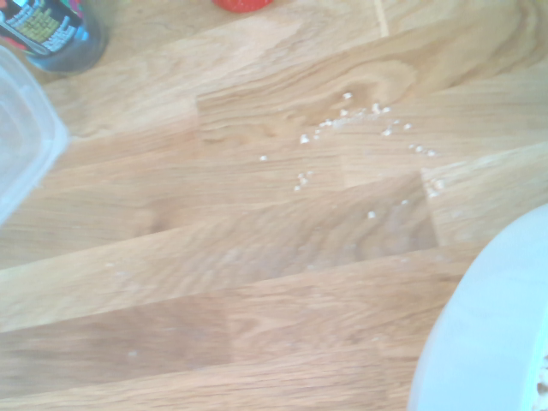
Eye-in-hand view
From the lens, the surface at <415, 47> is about 13.4 inches away.
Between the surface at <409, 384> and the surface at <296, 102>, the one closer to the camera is the surface at <409, 384>.
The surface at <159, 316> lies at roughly 14.2 inches from the camera.
